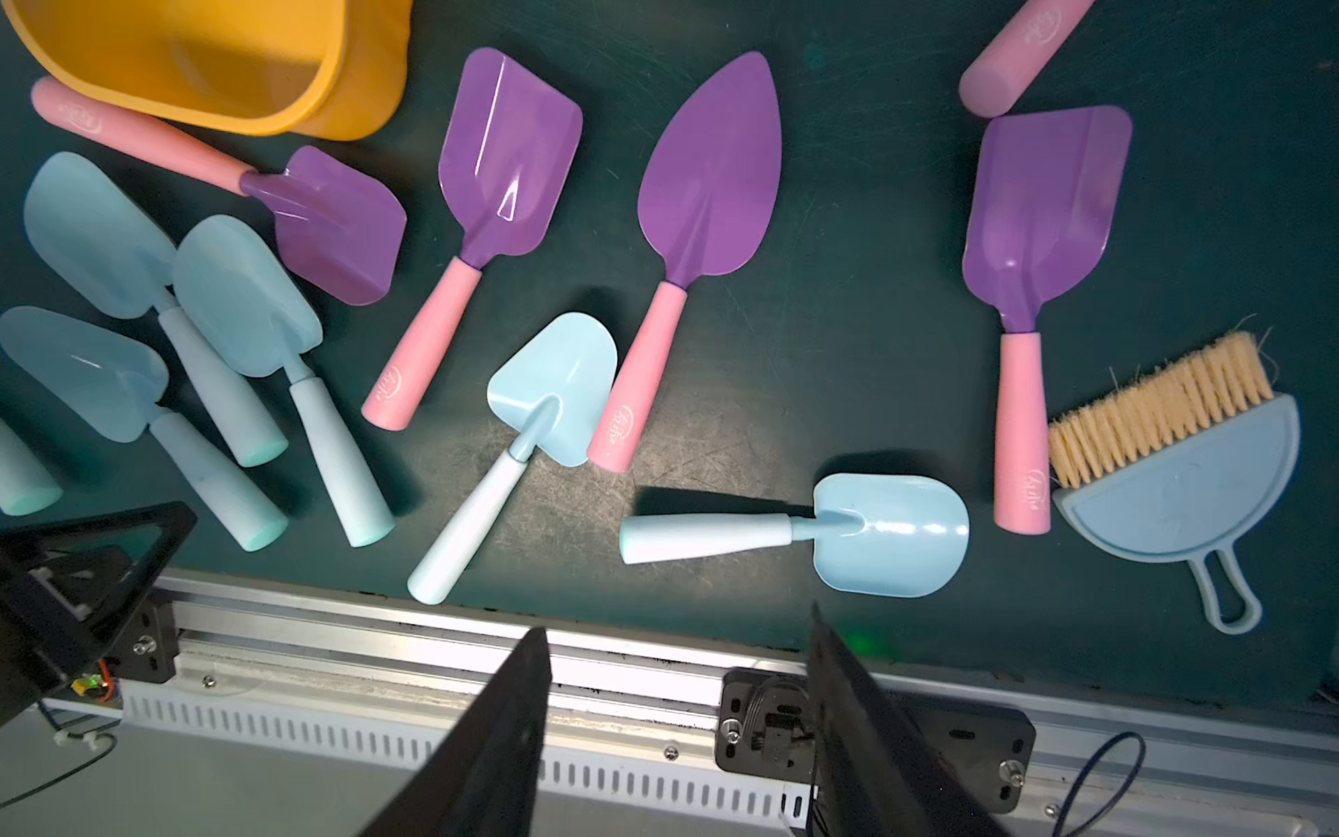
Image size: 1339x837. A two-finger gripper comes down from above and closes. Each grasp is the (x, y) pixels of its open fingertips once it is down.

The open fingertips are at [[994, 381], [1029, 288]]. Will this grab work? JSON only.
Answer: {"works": false, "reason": "too_narrow"}

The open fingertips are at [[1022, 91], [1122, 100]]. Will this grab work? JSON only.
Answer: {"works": false, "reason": "slips"}

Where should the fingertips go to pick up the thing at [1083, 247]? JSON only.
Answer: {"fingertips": [[966, 329], [1057, 341]]}

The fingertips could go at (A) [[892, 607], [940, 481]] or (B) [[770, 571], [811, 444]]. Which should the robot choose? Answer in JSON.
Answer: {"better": "B", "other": "off_balance"}

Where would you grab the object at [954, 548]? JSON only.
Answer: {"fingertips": [[786, 553], [789, 495]]}

